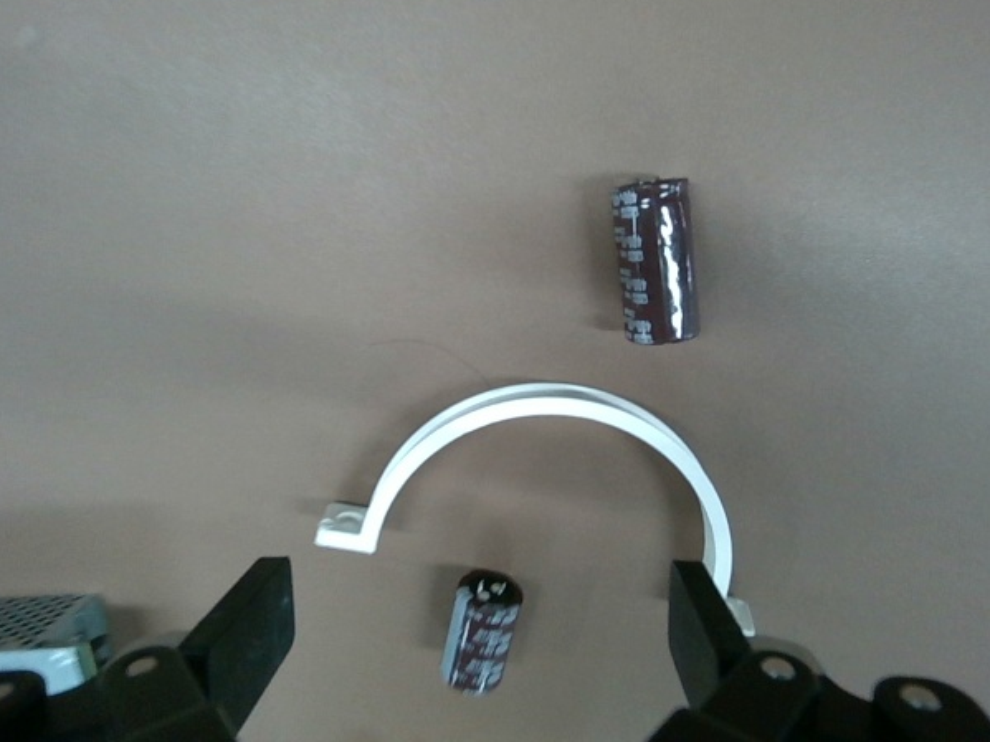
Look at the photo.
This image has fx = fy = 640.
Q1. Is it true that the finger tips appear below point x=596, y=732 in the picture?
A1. no

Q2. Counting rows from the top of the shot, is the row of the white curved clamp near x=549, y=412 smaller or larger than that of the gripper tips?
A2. smaller

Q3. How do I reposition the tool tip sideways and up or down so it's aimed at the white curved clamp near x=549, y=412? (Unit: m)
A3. right by 0.022 / up by 0.029

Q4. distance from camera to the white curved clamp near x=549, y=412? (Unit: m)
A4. 0.260

